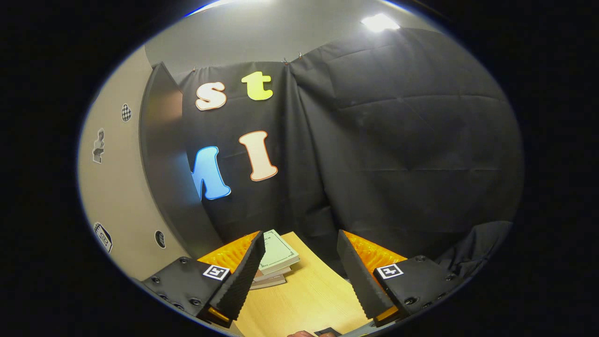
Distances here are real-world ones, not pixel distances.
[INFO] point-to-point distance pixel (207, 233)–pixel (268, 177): 505 millimeters
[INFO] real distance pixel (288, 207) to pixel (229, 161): 479 millimeters
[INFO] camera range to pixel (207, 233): 446 millimeters
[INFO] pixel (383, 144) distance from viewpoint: 574 millimeters
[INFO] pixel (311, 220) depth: 923 millimeters
